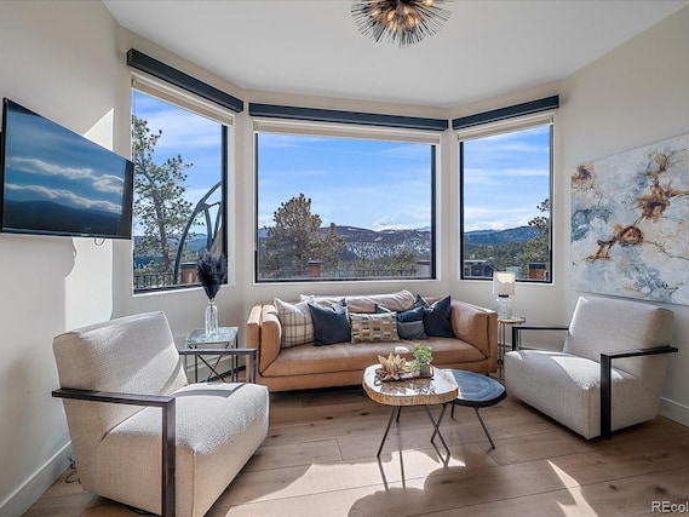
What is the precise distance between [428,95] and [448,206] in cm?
136

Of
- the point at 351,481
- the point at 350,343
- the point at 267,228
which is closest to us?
the point at 351,481

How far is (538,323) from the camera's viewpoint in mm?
3855

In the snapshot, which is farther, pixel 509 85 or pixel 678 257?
pixel 509 85

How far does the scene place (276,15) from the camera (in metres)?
2.61

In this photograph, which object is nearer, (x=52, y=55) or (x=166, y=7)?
(x=52, y=55)

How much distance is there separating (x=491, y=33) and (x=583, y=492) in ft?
10.8

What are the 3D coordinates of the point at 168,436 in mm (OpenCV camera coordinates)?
(-808, 818, 1576)

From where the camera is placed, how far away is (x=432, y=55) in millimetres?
3157

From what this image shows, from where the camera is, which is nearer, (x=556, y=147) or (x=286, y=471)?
(x=286, y=471)

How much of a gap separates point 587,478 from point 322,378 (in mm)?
1888

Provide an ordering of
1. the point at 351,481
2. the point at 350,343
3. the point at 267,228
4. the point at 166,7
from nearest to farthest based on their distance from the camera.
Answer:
the point at 351,481, the point at 166,7, the point at 350,343, the point at 267,228

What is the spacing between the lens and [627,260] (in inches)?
118

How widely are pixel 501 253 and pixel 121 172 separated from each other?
13.0 feet

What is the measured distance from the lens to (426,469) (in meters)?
2.10

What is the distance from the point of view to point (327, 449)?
2.31 metres

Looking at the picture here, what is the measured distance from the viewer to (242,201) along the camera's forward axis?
3847mm

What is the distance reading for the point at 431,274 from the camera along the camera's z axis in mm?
4554

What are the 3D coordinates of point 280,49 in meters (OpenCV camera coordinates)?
(-0.57, -1.86, 3.06)

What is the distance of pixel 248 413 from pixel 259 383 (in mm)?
894

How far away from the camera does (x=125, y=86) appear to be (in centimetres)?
279

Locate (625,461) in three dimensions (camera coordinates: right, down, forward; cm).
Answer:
(175, 127, 215)

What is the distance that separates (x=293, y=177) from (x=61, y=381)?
3.01 meters
